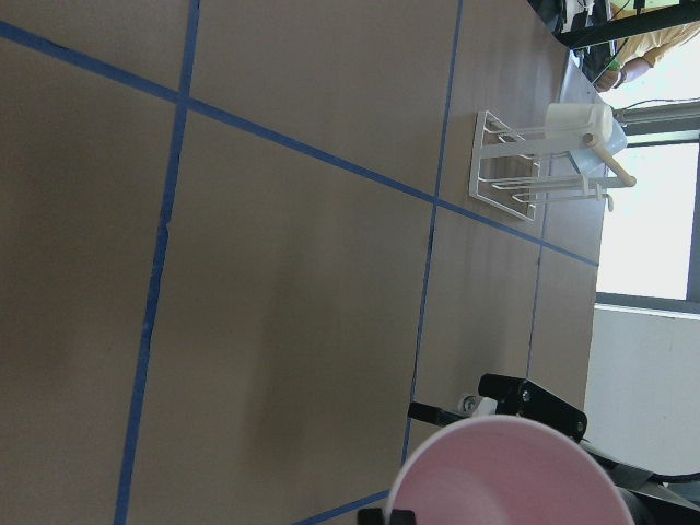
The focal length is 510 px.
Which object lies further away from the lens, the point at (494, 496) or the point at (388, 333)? The point at (388, 333)
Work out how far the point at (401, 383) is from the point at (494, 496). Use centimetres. 44.4 cm
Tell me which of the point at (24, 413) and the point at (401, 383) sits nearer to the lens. The point at (24, 413)
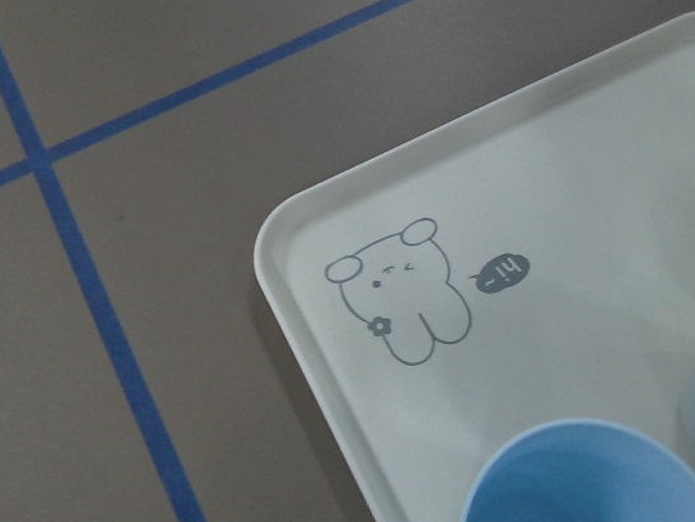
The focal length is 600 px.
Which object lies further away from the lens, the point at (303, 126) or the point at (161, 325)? The point at (303, 126)
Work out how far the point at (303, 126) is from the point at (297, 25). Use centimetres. 7.3 cm
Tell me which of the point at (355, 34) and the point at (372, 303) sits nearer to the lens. The point at (372, 303)
